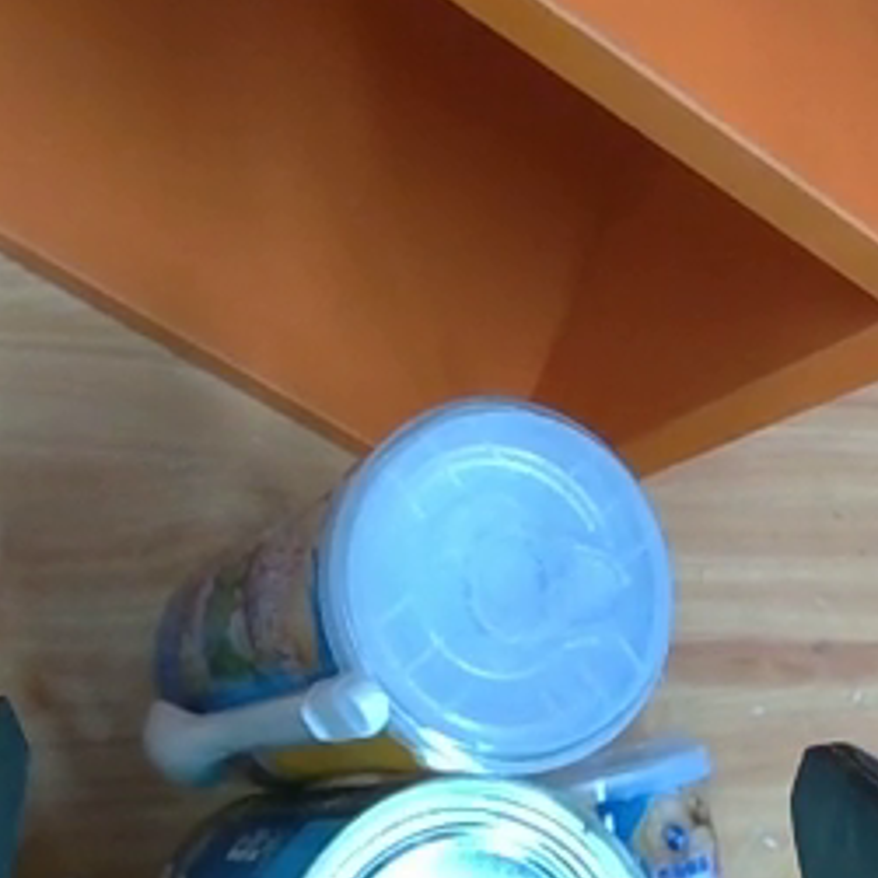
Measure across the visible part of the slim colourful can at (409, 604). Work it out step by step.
True span ≈ 5.8 cm
Endpoints: (405, 429), (413, 769)
Span in pixels = √((413 − 405)² + (769 − 429)²) = 340 px
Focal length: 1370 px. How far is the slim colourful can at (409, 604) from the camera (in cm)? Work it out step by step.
Depth = focal length × true span ÷ span in pixels = 1370 × 5.8 ÷ 340 = 23.4 cm
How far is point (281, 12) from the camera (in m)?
0.39
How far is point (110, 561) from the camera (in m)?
0.35
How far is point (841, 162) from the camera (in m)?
0.22
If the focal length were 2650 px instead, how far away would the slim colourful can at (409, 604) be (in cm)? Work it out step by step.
Depth = focal length × true span ÷ span in pixels = 2650 × 5.8 ÷ 340 = 45.2 cm
